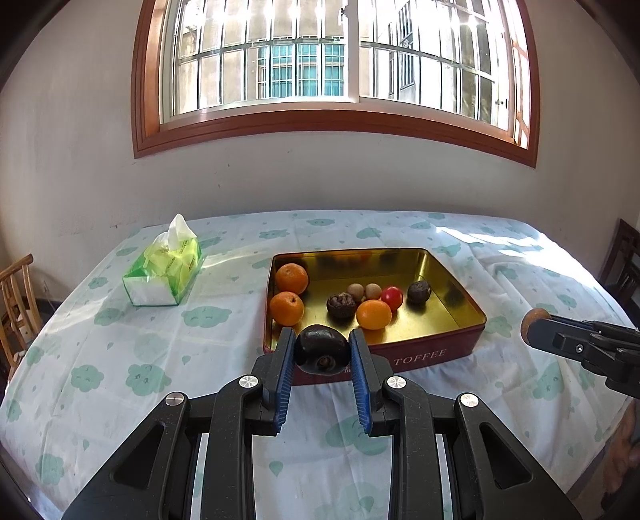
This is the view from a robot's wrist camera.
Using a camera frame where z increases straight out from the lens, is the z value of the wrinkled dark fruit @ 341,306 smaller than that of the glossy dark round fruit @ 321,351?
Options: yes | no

no

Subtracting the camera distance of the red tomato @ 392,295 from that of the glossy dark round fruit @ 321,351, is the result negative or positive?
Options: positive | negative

negative

